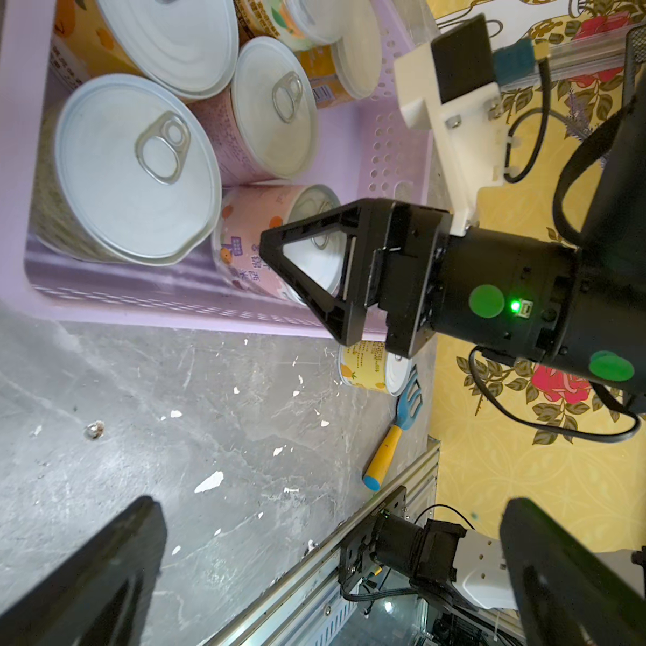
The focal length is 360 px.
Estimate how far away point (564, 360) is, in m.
0.164
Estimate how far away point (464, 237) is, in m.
0.180
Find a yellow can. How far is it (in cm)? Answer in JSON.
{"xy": [377, 371], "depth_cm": 39.8}
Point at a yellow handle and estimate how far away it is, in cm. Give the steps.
Pixel: (377, 469)
Edge pixels: (368, 487), (399, 427)
Apparent span = sqrt((399 - 368)**2 + (487 - 427)**2) = 68 px
Real span ~ 10.2 cm
Depth = focal length * real span / apparent span = 360 * 10.2 / 68 = 54.0 cm
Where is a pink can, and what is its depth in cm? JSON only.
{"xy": [258, 119], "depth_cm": 21.5}
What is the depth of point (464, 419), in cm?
78.2
